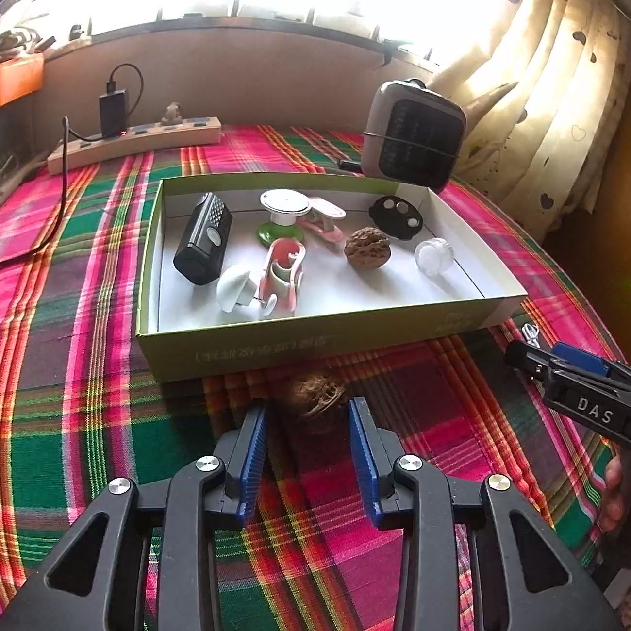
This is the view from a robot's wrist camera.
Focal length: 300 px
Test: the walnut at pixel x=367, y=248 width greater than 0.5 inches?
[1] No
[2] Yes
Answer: 2
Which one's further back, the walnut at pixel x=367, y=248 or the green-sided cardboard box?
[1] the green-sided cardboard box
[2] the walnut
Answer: 2
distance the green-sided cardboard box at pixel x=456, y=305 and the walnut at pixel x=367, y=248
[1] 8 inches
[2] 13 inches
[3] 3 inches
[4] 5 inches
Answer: 3
